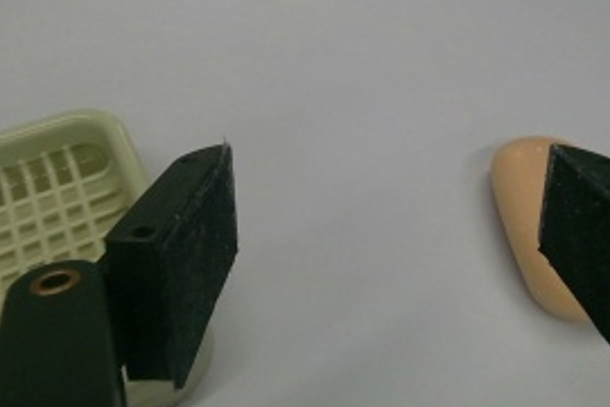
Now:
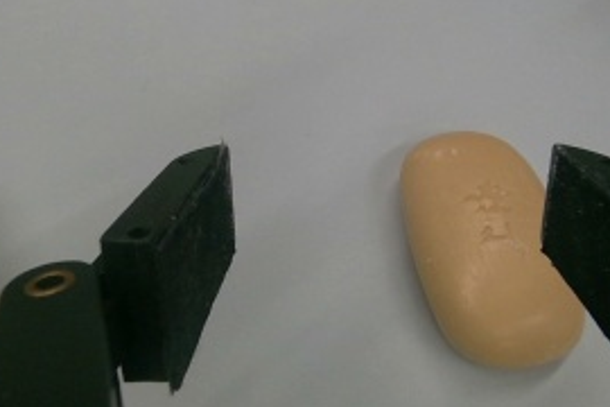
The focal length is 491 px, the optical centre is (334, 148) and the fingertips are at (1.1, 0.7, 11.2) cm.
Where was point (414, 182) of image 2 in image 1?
[504, 171]
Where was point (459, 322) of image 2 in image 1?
[543, 281]
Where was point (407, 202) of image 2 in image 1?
[498, 187]
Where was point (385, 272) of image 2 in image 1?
[477, 243]
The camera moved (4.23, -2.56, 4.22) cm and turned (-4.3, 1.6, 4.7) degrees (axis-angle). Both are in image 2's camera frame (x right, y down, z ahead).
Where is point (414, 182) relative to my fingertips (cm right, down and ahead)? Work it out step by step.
In image 1: (504, 171)
Lens distortion: small
With the camera's turn undone = (504, 171) rotated by (4.3, -1.6, -4.7) degrees = (489, 121)
Parallax in x = 489 - 414 = 75 px
Pixels from centre = 489 - 334 = 155 px
Depth = (focal length * move right - pixels from centre * move ahead) / parallax = (491 * 4.23 - 155 * 4.22) / 75 = (2076.93 - 654.1) / 75 = 1422.83 / 75 = 19.0 cm
Right of the camera = (x - centre x) * depth / focal length = (414 - 334) * 19.0 / 491 = 3.1 cm
Down from the camera = (y - centre y) * depth / focal length = (182 - 148) * 19.0 / 491 = 1.3 cm
From the fingertips = (right, down, depth) - fingertips = (3.1, 1.3, 19.0) - (1.1, 0.7, 11.2) = (2.0, 0.6, 7.8) cm
If I closed now, would that point be between the fingertips? no
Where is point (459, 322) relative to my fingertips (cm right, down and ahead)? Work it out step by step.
In image 1: (543, 281)
Lens distortion: small
With the camera's turn undone = (543, 281) rotated by (4.3, -1.6, -4.7) degrees = (532, 225)
Parallax in y = 225 - 322 = -97 px
Pixels from centre = 225 - 148 = 77 px
Depth = (focal length * move down - pixels from centre * move ahead) / parallax = (491 * (-2.56) - 77 * 4.22) / (-97) = (-1256.96 - 324.94) / (-97) = -1581.9 / (-97) = 16.3 cm
Right of the camera = (x - centre x) * depth / focal length = (459 - 334) * 16.3 / 491 = 4.1 cm
Down from the camera = (y - centre y) * depth / focal length = (322 - 148) * 16.3 / 491 = 5.8 cm
From the fingertips = (right, down, depth) - fingertips = (4.1, 5.8, 16.3) - (1.1, 0.7, 11.2) = (3.0, 5.1, 5.1) cm
If I closed now, would that point be between the fingertips? no
